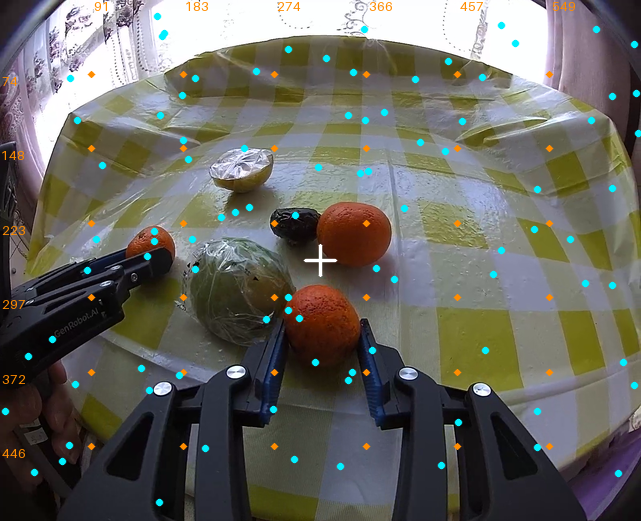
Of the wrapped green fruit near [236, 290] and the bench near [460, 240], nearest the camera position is the wrapped green fruit.
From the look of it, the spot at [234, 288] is 0.116 metres from the camera.
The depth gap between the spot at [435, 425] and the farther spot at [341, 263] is 0.097 metres.
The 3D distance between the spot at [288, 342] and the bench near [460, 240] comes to 0.151 metres.
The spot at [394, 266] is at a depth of 0.160 metres.
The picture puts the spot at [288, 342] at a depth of 0.110 metres.
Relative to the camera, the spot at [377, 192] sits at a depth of 0.217 metres.
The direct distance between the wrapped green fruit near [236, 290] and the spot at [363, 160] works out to 0.215 metres.
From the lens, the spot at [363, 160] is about 0.261 metres away.
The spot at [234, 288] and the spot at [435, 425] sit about 0.103 metres from each other.
